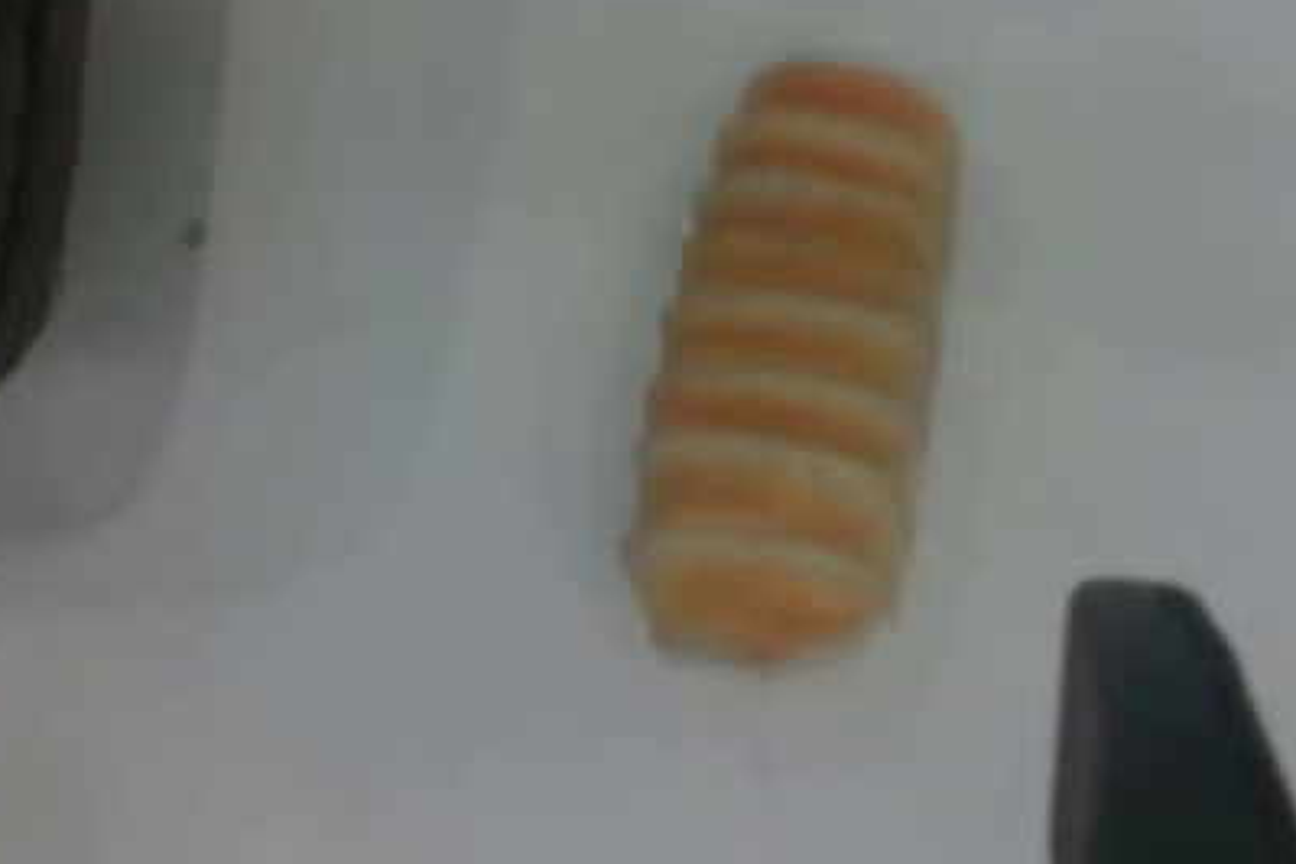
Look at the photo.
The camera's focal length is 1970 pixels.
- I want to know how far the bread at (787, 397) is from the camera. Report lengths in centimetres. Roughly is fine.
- Close to 43 cm.
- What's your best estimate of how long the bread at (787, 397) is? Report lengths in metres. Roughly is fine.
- That's around 0.14 m.
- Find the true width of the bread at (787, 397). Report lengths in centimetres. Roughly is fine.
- Something like 6 cm.
